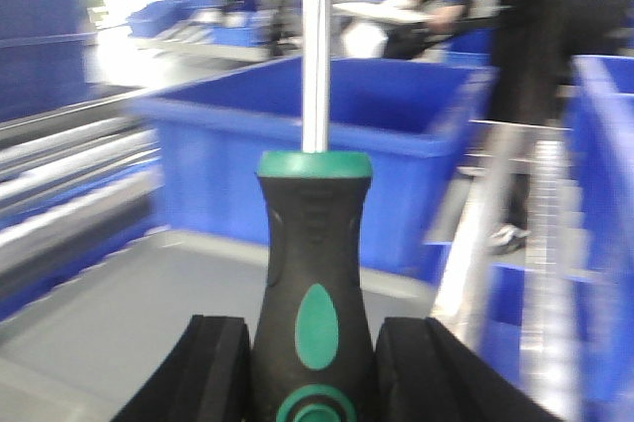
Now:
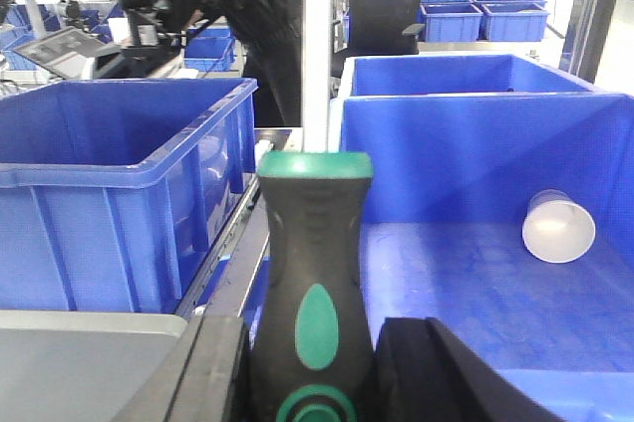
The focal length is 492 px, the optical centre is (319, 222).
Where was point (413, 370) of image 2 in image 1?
on the gripper
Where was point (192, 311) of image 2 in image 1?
[427, 285]
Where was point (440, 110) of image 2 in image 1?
out of view
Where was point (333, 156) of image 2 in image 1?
moved
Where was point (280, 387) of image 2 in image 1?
moved
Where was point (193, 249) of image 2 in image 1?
hidden
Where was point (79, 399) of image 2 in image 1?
hidden
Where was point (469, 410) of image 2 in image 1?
on the gripper
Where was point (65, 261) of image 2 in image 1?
hidden
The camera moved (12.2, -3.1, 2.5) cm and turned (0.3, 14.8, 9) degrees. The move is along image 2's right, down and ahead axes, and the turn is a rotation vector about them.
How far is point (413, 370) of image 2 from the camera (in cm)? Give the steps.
Same point in image 1: it moves with the camera, so can't triangulate
Estimated depth ≈ 9.2 cm
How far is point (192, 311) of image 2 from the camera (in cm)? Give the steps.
Same point in image 1: (427, 285)
Lens distortion: small
With the camera's turn undone = (427, 285) rotated by (-0.3, -14.8, -9) degrees = (307, 279)
Shift in x = 307 - 192 = 115 px
Pixels from centre = 307 - 319 = -12 px
Depth = (focal length × move right - pixels from centre × move ahead) / shift = (492 × 12.2 - (-12) × 2.5) / 115 = (6002.4 - (-30)) / 115 = 6032.4 / 115 = 52.5 cm
